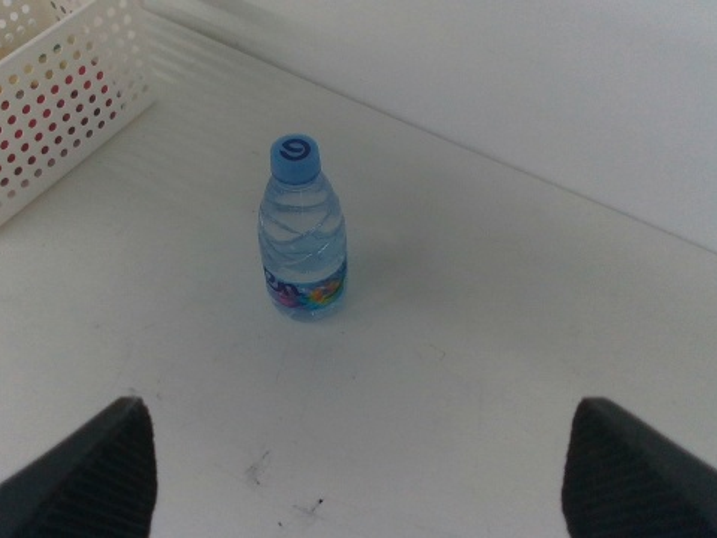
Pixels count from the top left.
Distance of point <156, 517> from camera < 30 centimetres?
nope

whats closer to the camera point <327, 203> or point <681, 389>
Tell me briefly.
point <327, 203>

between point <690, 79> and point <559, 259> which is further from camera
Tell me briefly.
I'd go with point <559, 259>.

